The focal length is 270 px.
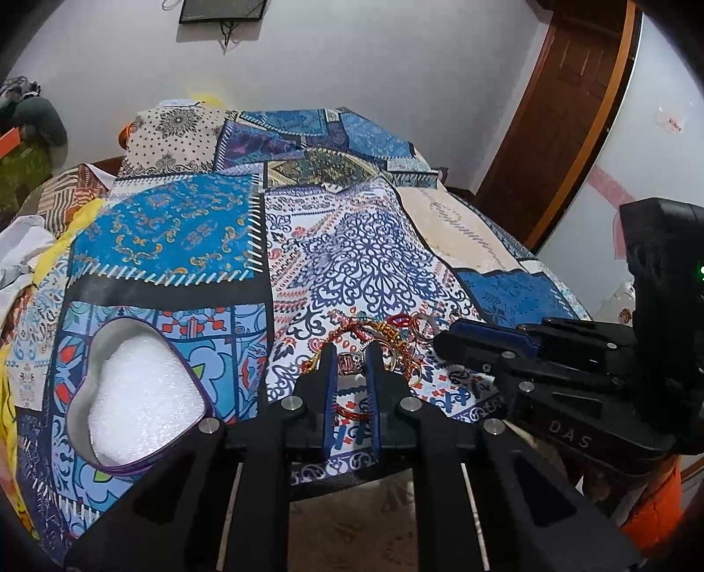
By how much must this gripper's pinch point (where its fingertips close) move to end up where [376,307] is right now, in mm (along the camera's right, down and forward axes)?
(16, -19, 50)

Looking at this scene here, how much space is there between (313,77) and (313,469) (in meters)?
1.53

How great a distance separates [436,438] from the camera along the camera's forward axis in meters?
0.06

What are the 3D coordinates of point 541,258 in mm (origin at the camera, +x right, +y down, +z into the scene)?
(933, -123, 1098)

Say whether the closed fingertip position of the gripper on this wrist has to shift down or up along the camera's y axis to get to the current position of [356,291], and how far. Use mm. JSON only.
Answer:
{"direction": "up", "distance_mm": 30}

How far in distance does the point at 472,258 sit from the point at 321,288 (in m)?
0.19

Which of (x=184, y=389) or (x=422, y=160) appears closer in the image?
(x=184, y=389)

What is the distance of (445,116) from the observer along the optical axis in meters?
1.51

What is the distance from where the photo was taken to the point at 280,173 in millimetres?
402

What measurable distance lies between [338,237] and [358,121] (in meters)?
0.65

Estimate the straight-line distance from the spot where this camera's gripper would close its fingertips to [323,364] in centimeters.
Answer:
3.0

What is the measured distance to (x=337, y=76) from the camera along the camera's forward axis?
1129 millimetres

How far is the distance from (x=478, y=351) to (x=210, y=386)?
0.528 ft

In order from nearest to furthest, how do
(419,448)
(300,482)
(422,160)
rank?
(419,448), (300,482), (422,160)

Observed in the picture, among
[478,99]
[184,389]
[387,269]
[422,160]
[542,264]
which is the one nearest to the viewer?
[184,389]

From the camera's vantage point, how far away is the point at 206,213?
253mm

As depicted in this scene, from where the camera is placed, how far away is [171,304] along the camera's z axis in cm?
18.3

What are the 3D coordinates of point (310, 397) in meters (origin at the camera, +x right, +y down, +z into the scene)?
(-0.014, 0.038, 0.084)

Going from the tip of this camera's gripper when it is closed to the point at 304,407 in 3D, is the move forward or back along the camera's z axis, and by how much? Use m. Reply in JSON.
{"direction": "back", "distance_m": 0.053}

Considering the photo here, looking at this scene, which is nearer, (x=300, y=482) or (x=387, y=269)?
(x=300, y=482)

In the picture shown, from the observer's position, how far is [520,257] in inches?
13.47

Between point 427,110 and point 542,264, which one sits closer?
point 542,264

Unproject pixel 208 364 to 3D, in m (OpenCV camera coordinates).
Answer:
(-0.097, 0.054, 0.158)

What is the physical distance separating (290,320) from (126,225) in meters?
0.21

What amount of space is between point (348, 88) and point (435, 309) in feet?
4.89

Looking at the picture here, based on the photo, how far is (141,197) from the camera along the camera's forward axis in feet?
0.77

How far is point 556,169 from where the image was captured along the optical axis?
129.6 cm
